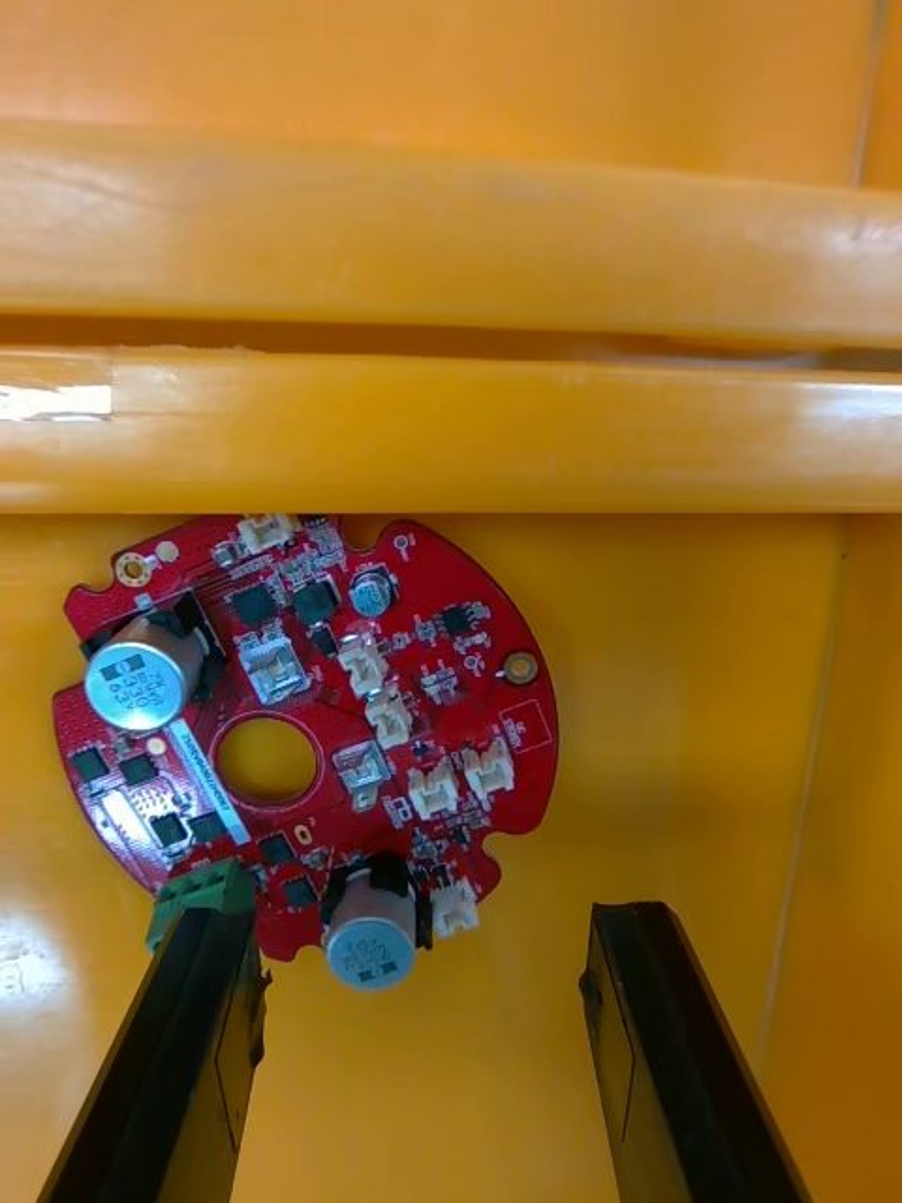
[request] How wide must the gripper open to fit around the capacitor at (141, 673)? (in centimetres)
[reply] roughly 1.6 cm
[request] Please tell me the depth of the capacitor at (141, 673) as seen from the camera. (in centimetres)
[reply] It's 11.4 cm away.
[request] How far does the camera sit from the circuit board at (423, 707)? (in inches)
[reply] I'd estimate 5.3 in.
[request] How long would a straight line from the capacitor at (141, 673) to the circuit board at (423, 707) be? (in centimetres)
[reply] It's about 4.9 cm.
